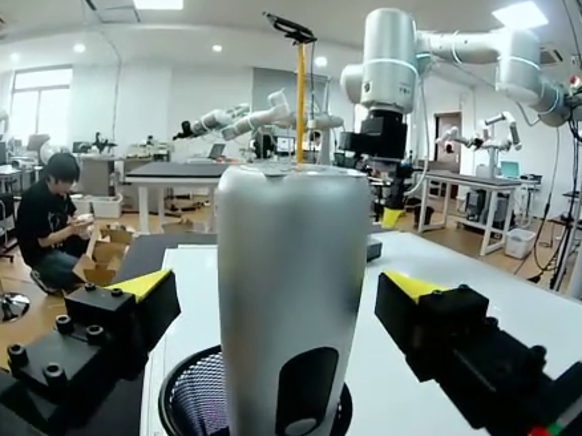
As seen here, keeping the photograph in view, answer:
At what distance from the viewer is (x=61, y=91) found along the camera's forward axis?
3.615 m

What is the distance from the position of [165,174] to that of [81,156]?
2728 millimetres

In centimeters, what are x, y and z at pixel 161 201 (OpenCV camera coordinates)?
(-126.3, -13.4, 254.0)

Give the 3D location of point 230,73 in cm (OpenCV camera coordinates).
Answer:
(-111.3, -263.1, 458.9)

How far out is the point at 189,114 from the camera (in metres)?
4.566

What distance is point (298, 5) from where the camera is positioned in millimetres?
2558

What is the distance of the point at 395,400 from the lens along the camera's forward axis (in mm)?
194

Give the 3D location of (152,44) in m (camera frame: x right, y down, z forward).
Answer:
(-2.156, -2.608, 3.330)

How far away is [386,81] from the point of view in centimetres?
39.6

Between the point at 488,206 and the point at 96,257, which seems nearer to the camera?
the point at 96,257

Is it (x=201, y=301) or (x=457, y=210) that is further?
(x=457, y=210)

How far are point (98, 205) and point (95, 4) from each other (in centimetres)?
250.0

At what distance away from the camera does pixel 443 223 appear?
3.508 m

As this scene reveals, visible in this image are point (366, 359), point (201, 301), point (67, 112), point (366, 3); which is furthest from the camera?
point (67, 112)

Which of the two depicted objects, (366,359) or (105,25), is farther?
(105,25)

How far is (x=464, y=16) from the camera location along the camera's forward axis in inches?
85.01

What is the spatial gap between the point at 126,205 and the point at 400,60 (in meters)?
3.952

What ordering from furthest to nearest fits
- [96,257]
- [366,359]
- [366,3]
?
[366,3] → [96,257] → [366,359]

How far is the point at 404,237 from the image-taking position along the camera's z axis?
671 mm

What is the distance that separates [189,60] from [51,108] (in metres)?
3.002

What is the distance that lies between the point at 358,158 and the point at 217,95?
490.1 cm

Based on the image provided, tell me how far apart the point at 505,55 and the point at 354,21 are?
3215 mm

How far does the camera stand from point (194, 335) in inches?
10.82
